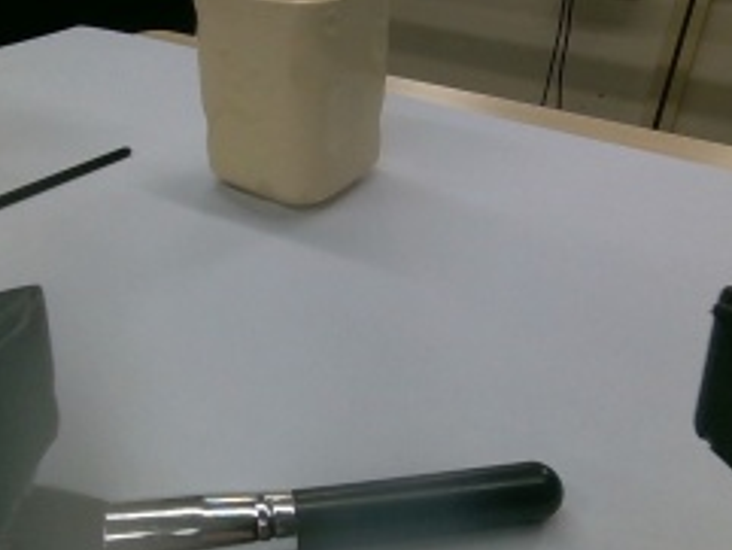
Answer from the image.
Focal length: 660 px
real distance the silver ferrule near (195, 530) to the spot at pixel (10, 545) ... 5.8 cm
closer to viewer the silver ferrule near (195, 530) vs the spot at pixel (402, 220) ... The silver ferrule near (195, 530)
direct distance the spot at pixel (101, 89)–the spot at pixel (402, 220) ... 29.9 cm
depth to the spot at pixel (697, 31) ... 136.1 cm
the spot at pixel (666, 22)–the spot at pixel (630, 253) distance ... 124.7 cm
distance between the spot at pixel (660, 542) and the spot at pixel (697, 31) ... 141.6 cm
